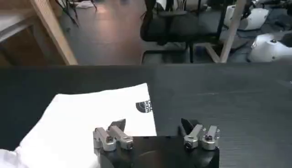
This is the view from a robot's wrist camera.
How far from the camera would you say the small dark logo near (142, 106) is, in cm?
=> roughly 26.0 centimeters
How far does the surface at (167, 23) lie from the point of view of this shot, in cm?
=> roughly 116.2 centimeters
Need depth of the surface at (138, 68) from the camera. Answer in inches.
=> roughly 13.7 inches
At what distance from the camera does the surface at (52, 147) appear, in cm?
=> roughly 21.4 centimeters
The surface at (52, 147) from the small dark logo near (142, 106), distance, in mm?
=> roughly 148 millimeters
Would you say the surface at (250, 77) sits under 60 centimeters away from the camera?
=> yes
